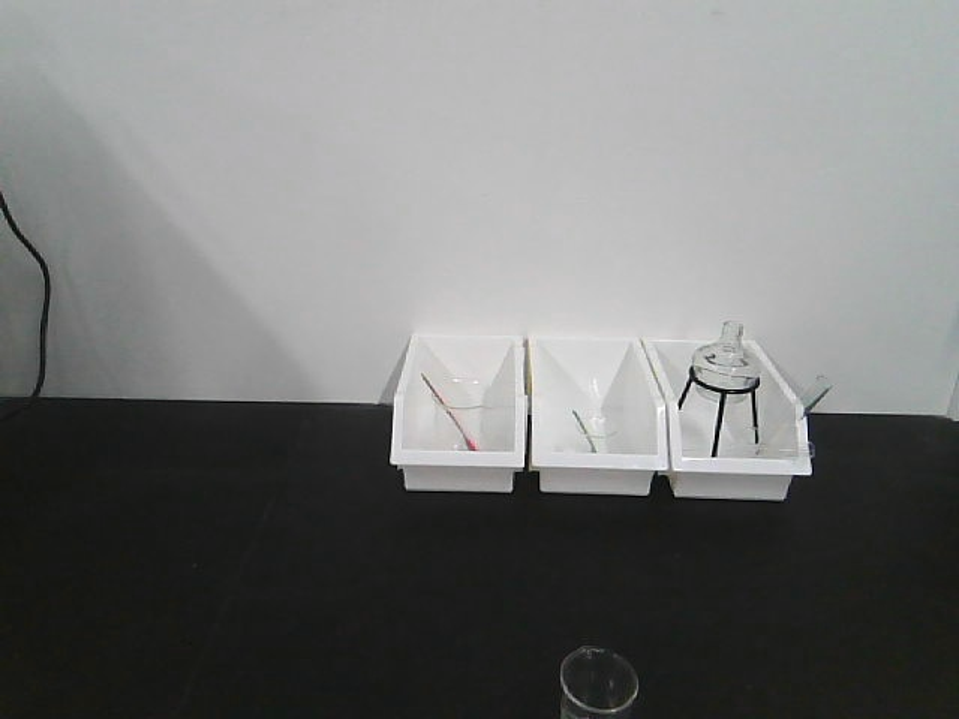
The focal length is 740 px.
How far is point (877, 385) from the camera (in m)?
1.038
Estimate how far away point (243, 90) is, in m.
0.909
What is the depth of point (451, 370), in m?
1.038
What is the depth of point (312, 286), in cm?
100.4
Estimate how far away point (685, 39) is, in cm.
87.2
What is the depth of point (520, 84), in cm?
89.4
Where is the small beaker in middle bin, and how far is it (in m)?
(591, 430), 0.987 m
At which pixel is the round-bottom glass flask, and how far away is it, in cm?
(724, 367), 90.2 cm
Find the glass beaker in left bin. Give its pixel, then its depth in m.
(460, 400), 1.046 m
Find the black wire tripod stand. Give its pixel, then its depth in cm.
(691, 379), 101.5 cm
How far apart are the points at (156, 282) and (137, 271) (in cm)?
2.8
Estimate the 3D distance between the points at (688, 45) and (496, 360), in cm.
46.1
